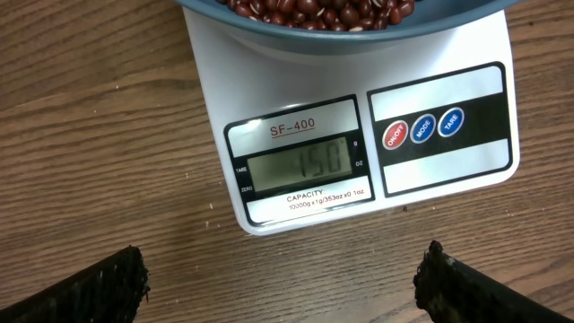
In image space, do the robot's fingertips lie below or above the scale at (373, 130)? In the image, the robot's fingertips are below the scale at (373, 130).
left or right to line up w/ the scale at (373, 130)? My answer: right.
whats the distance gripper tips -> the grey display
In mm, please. It measures 67 mm.
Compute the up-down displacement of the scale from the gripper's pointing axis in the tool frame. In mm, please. Nudge it 22 mm up.
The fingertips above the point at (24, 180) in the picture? No.
